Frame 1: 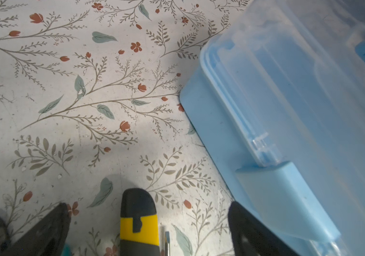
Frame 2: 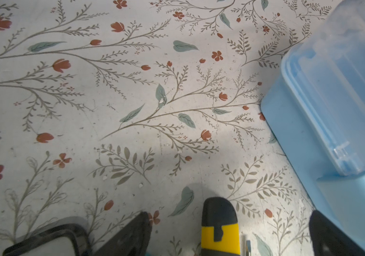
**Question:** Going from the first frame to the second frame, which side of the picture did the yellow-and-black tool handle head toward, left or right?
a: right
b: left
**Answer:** a

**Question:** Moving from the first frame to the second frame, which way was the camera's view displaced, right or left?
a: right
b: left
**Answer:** b

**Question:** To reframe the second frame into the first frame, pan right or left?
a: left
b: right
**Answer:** b

